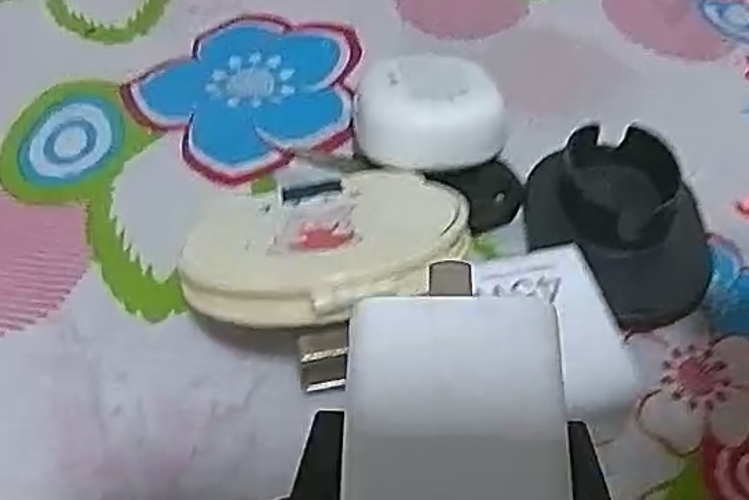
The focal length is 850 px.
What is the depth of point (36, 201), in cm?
24.4
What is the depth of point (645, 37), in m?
0.323
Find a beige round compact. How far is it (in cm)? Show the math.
Position in the image: (291, 255)
Endpoints: (179, 272), (467, 228)
Span in pixels = √((467 − 179)² + (272 − 228)²) = 291 px
Actual span ≈ 6.9 cm
Depth = focal length × actual span / span in pixels = 850 × 6.9 / 291 = 20.2 cm
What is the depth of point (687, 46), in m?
0.322
